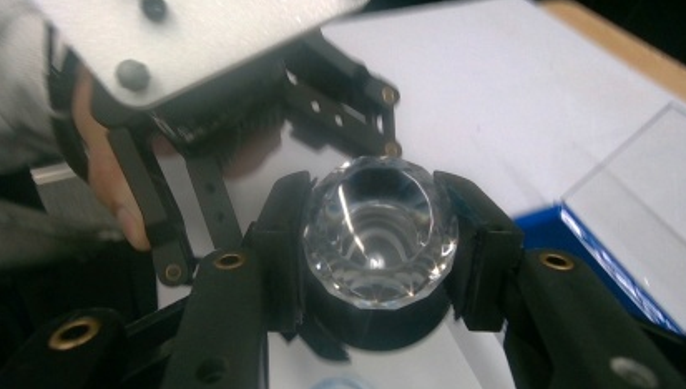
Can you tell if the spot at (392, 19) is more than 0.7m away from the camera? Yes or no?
No
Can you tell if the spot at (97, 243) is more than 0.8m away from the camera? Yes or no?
No
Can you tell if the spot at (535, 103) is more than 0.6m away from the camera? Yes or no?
No
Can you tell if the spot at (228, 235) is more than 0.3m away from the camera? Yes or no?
No
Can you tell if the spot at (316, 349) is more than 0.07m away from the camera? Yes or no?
Yes
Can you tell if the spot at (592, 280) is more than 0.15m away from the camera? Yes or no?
No
